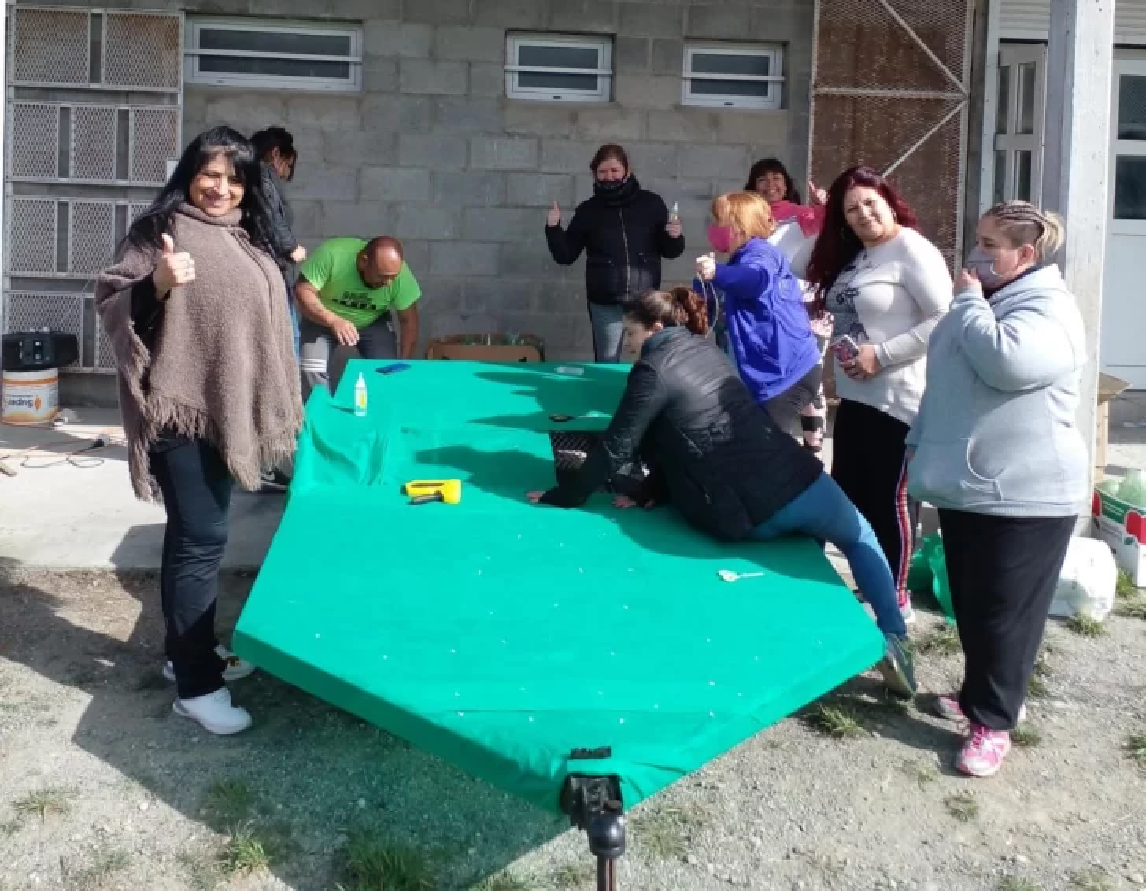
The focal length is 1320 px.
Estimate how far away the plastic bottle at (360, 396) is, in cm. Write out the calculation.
Endpoints: (360, 371), (360, 416)
Real span ≈ 15.4 cm
Span in pixels = 416 − 371 = 45 px
Distance = focal length × real span ÷ span in pixels = 1320 × 15.4 ÷ 45 = 451.7 cm
